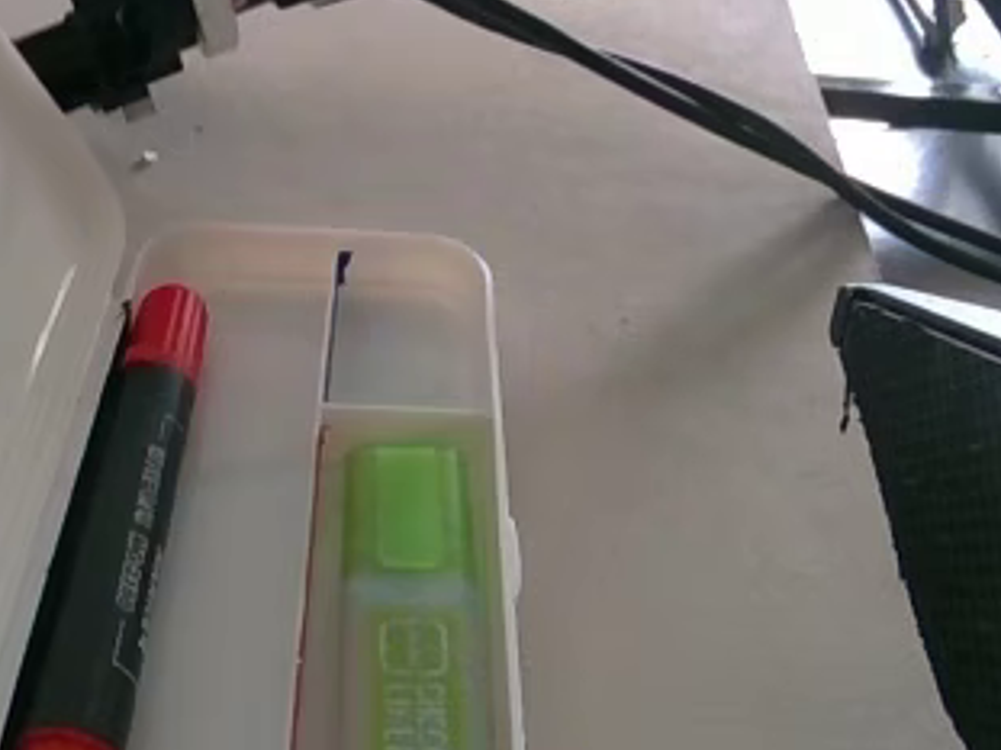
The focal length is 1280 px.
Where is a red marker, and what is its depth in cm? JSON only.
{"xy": [78, 729], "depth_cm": 21.8}
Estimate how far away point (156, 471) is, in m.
0.268
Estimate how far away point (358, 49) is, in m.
0.398
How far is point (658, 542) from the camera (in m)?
0.257
